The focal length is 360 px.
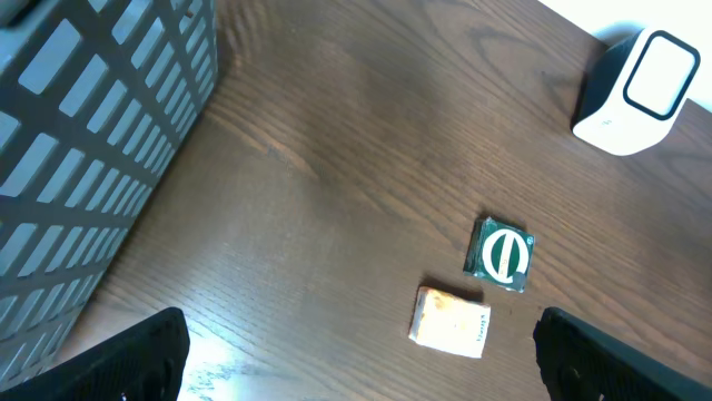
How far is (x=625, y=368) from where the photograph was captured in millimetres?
63

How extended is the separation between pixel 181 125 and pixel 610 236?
496mm

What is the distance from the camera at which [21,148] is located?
13.8 cm

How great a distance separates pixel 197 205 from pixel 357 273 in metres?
0.169

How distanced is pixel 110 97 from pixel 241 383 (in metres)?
0.265

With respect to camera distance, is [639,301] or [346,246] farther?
[639,301]

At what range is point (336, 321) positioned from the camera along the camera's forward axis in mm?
356

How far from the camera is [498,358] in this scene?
39.0 cm

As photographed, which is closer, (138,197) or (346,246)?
(138,197)

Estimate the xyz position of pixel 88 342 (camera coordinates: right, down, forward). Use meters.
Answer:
(-0.232, 0.121, 0.305)

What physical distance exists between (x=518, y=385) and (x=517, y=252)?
0.147 metres

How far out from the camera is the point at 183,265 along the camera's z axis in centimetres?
33.1

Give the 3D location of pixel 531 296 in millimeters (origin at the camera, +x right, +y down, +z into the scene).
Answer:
(195, 108, 409)

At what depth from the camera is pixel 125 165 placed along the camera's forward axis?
0.236 meters

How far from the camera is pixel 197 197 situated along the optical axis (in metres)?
0.342

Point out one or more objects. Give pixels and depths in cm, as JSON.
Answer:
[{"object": "scanner", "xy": [634, 90], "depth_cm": 39.7}, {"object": "box", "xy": [452, 323], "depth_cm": 35.0}]

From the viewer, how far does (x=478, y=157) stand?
41.8 cm

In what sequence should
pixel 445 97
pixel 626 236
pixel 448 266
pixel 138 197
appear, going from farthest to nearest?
pixel 626 236, pixel 445 97, pixel 448 266, pixel 138 197
